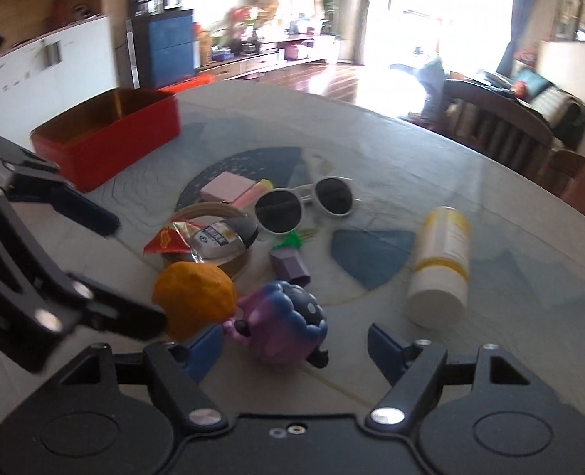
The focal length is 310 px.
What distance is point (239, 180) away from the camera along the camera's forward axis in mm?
331

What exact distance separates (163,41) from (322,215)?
7.432 ft

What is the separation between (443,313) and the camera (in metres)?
0.209

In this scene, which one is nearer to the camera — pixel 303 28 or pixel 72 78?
pixel 72 78

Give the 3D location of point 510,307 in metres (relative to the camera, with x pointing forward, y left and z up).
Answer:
(0.239, -0.211, -0.065)

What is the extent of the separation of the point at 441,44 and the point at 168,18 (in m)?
3.800

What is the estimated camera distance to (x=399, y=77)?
2.979 m

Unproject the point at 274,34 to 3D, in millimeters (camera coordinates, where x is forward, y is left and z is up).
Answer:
(3012, 214, 2342)

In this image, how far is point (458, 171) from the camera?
0.415 meters

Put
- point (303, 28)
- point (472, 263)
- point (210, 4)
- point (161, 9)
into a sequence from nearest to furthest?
point (472, 263)
point (161, 9)
point (210, 4)
point (303, 28)

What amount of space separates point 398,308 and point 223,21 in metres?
3.296

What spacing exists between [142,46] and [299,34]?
230.9 centimetres

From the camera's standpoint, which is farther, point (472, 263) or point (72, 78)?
point (72, 78)

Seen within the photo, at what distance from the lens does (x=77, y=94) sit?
146.5 centimetres

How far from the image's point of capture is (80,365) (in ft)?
0.223

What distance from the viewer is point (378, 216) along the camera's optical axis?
1.050ft

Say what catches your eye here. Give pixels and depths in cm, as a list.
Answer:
- tube (441, 263): 21.6 cm
- box (109, 139): 30.4 cm
- toy (285, 323): 16.3 cm

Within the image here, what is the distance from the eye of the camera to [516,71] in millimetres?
3014
